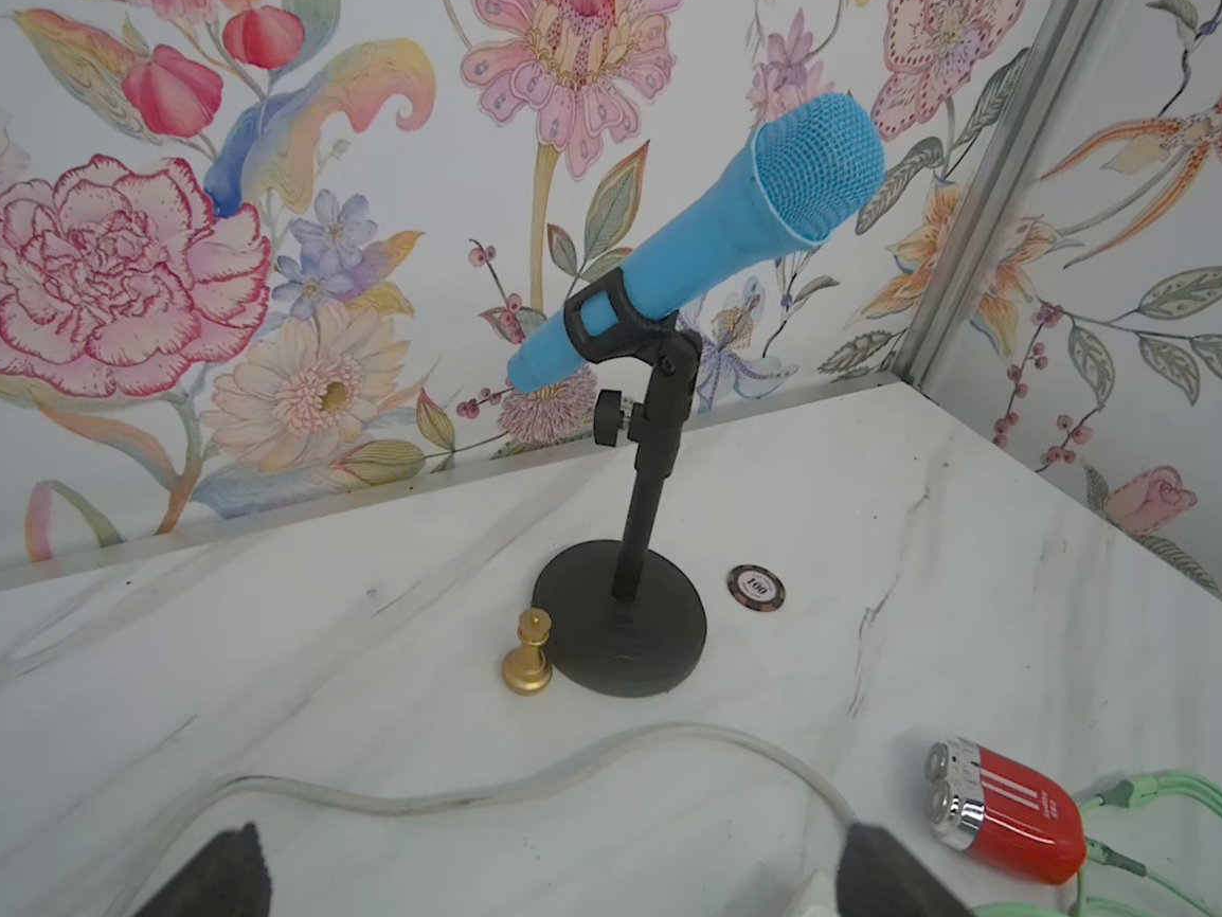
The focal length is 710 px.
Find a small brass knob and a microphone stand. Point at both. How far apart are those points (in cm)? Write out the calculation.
Small brass knob: at (526, 667), depth ≈ 40.2 cm
Microphone stand: at (617, 597), depth ≈ 44.0 cm
Gap in the image plane ≈ 6.2 cm
Depth gap = 44.0 - 40.2 = 3.8 cm
Distance = √(gap in the image plane² + depth gap²) = √(6.2² + 3.8²) = 7.3 cm
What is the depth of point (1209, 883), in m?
0.376
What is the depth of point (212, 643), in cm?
40.6
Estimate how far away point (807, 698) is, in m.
0.434
